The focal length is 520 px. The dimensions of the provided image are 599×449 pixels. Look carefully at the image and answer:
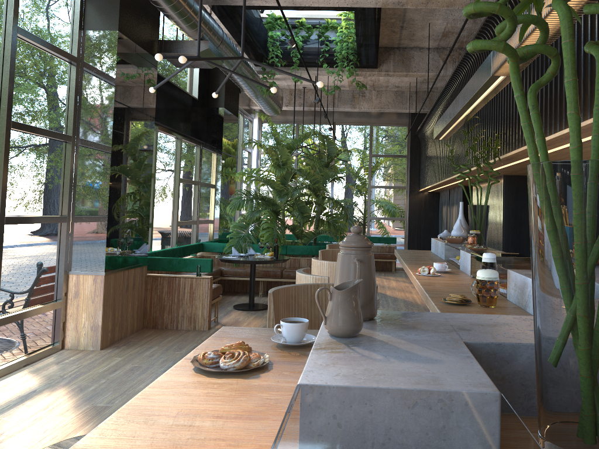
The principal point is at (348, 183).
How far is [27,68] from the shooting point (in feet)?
15.3

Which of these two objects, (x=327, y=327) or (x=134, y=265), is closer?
(x=327, y=327)

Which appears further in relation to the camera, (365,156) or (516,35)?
(365,156)

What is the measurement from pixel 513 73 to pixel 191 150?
8.58 meters

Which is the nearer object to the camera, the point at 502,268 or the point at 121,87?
the point at 502,268

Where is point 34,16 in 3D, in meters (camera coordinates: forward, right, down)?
(4.73, -2.87, -1.52)

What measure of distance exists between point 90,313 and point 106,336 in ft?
1.00

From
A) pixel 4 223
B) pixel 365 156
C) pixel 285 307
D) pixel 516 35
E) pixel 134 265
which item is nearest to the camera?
pixel 285 307

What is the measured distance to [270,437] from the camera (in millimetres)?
957

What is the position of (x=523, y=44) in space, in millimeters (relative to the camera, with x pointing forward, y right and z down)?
(2547, 853, -678)

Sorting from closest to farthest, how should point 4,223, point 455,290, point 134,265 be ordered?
1. point 455,290
2. point 4,223
3. point 134,265

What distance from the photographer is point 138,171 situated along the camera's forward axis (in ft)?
19.6

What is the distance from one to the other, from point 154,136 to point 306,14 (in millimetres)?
3851

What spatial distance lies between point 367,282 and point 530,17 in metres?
0.71

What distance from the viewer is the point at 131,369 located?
4.64 metres

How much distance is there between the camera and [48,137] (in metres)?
4.95

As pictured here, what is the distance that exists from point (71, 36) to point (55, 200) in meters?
1.69

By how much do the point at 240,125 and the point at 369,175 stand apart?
11.4 feet

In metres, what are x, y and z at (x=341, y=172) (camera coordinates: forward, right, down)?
(13.51, -0.20, -0.27)

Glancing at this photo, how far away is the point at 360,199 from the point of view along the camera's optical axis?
44.2ft

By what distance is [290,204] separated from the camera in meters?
9.70

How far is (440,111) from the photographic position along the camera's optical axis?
31.6 ft

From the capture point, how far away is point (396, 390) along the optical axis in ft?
2.60
